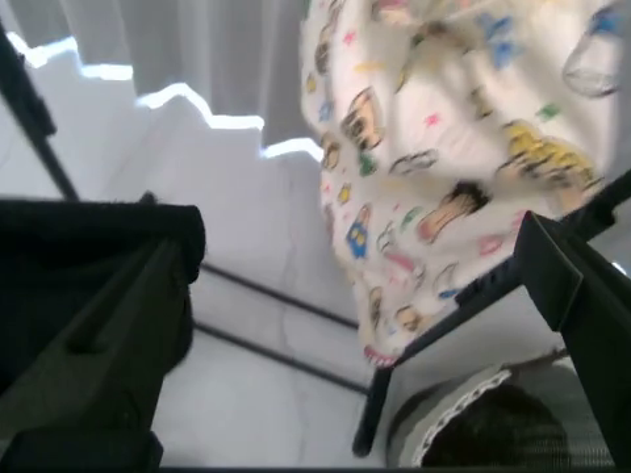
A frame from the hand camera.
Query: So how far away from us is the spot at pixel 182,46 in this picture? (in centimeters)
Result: 123.7 cm
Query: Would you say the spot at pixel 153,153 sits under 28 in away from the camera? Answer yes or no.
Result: No
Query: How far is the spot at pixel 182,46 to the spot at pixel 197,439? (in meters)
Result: 1.052 m
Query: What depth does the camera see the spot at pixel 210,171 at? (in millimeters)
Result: 1192 mm
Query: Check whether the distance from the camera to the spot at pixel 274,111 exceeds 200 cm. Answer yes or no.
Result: No
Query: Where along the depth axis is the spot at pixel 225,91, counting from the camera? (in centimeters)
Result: 127.8 cm
